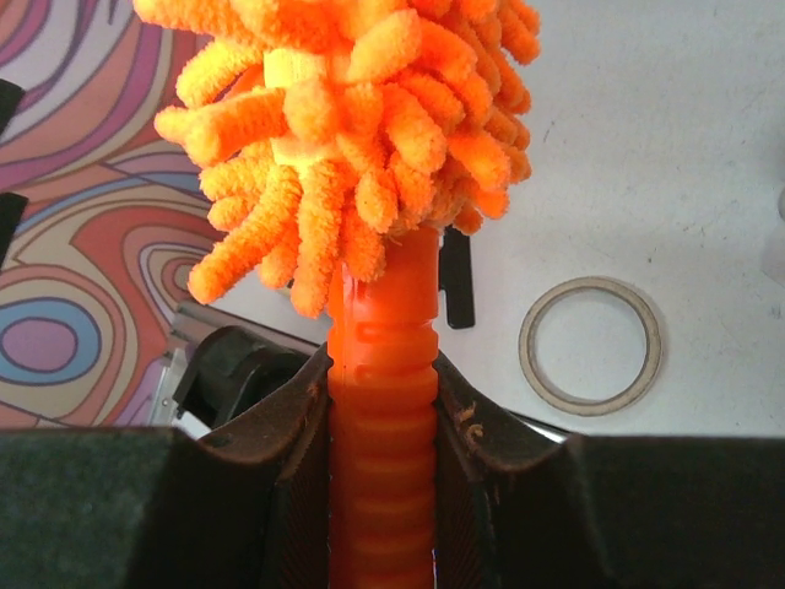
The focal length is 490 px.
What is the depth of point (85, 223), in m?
0.534
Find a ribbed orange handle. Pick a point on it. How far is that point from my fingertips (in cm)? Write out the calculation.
Where the fingertips would meet: pixel (386, 356), depth ≈ 14.9 cm
Ribbed orange handle: pixel (383, 342), depth ≈ 10.0 cm
Ahead = object depth - fingertip depth = 10.0 - 14.9 = -4.9 cm
Right of the fingertips ≈ 0.0 cm
Down from the fingertips ≈ -0.8 cm
Straight-line distance = sqrt(ahead^2 + right^2 + down^2) = sqrt((-4.9)^2 + 0.0^2 + (-0.8)^2) = 5.0 cm
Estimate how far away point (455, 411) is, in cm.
9.4
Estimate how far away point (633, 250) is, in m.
0.328
